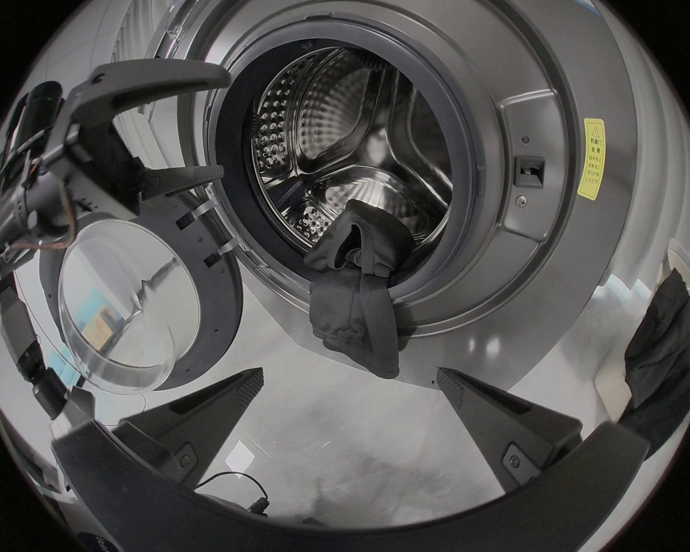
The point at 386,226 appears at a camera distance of 21 cm.
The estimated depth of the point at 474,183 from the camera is 10 cm.
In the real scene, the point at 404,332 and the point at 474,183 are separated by 22 cm, point to point.
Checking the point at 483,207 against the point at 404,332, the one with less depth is the point at 483,207.
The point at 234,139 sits 19 cm from the camera.
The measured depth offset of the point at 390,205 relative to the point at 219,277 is 16 cm.
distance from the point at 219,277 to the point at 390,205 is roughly 41 cm
